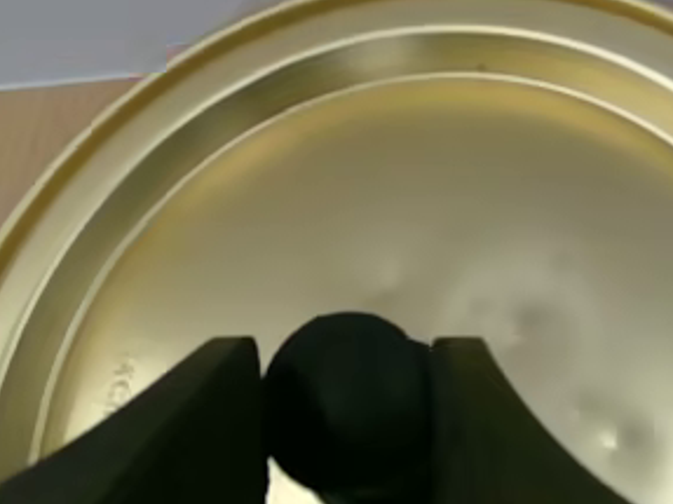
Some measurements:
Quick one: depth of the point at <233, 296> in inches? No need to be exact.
around 7 in
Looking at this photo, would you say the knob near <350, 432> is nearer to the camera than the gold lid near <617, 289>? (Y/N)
Y
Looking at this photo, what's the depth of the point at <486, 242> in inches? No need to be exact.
around 7 in
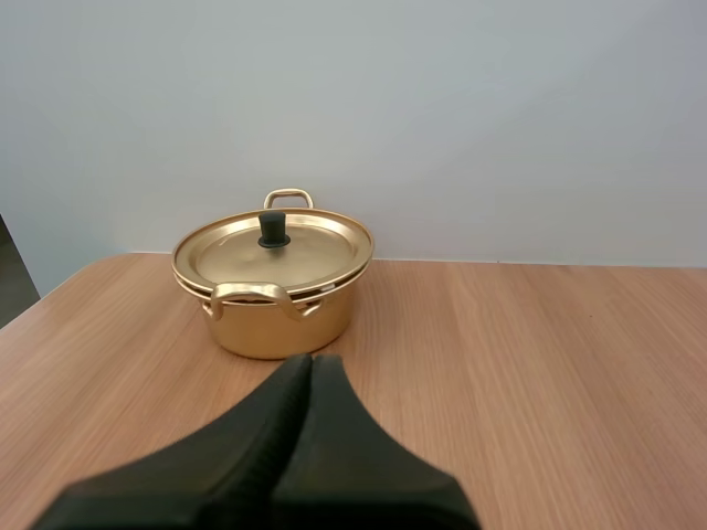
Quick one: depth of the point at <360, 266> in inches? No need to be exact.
around 13 in
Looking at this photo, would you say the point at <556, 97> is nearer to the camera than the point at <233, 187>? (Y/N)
Y
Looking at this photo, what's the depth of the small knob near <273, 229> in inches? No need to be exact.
around 14 in
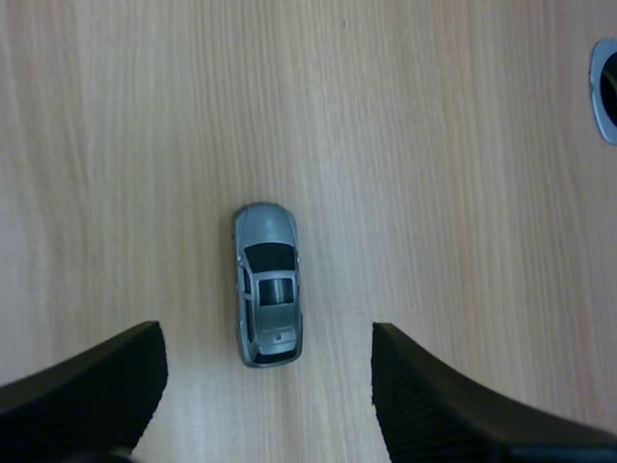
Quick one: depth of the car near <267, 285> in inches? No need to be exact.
around 6 in
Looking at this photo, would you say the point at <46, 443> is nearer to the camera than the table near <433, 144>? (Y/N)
Y
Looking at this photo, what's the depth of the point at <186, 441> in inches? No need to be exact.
around 6 in
